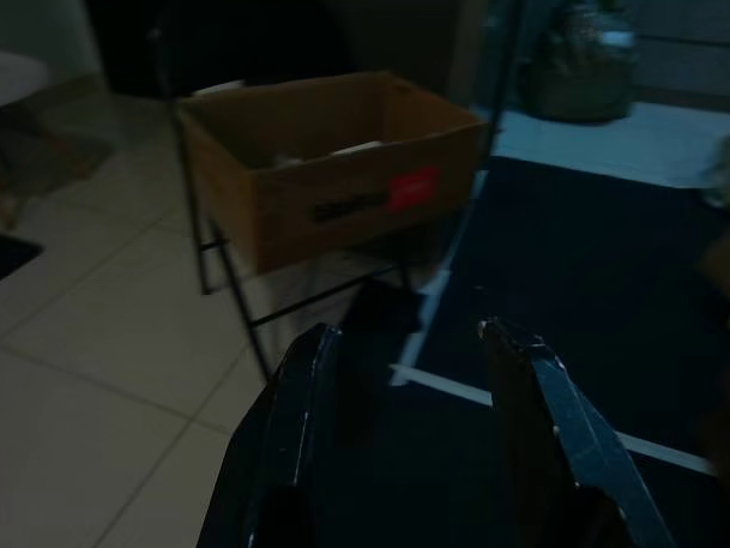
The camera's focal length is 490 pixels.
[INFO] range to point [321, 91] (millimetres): 945
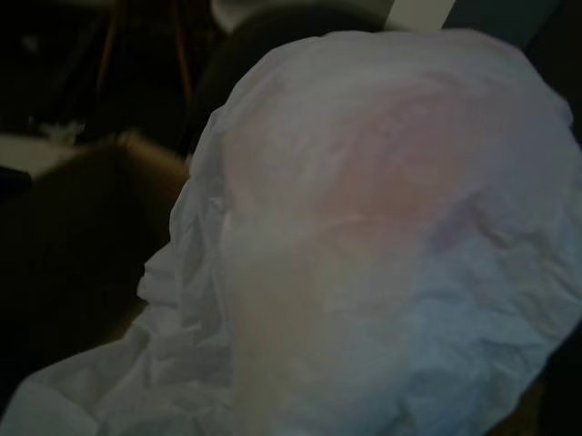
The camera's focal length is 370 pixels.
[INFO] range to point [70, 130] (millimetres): 1081
